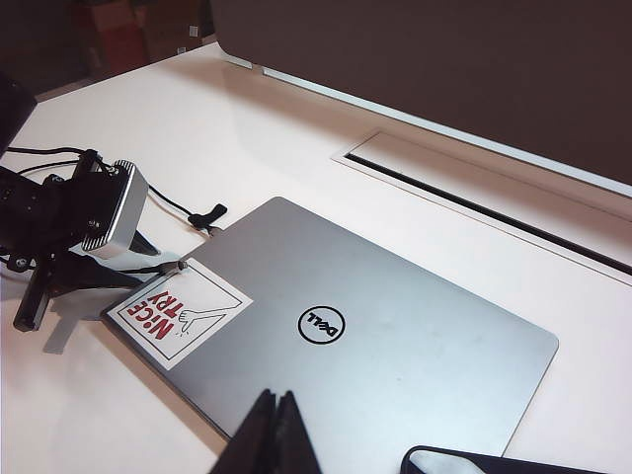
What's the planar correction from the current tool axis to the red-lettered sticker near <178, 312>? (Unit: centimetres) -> left 12.2, down 18.2
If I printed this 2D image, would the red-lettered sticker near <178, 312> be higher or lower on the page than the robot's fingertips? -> higher
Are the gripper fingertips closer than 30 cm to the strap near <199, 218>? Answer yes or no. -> no
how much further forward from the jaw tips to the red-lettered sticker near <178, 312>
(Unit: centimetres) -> 23.7
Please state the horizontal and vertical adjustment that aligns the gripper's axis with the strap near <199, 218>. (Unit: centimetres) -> left 13.7, down 16.9
